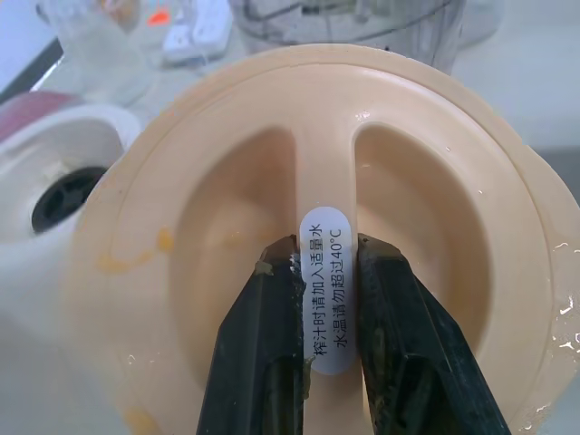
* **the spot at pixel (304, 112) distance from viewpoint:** 4.1 inches
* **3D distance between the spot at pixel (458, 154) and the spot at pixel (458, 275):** 1.4 inches
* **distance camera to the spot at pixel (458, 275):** 4.2 inches
